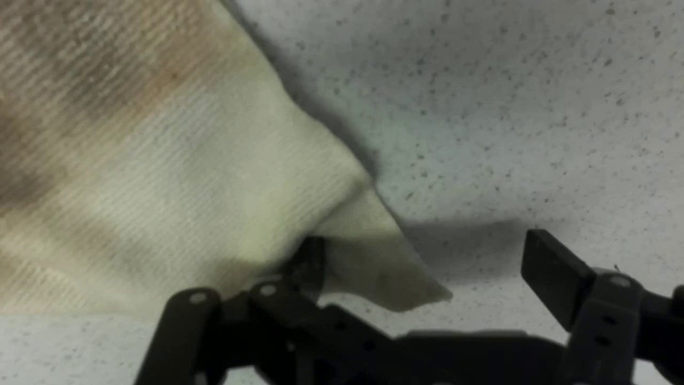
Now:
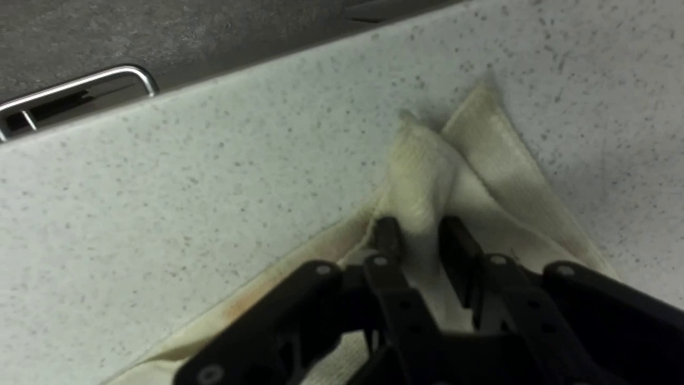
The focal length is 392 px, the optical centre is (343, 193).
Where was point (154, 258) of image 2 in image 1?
out of view
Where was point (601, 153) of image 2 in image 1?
out of view
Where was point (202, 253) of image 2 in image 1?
out of view
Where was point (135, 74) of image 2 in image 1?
out of view
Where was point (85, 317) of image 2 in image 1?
out of view
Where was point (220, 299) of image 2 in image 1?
out of view
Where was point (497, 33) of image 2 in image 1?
out of view
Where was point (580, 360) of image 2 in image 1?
on the gripper
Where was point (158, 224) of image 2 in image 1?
out of view
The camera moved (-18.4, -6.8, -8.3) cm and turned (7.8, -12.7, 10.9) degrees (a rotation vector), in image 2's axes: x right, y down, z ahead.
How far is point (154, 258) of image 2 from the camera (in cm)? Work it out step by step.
Same point in image 1: out of view, so can't triangulate
Depth by eye: about 17.3 cm
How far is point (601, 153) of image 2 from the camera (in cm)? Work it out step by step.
Same point in image 1: out of view, so can't triangulate
Depth by eye: about 16.8 cm
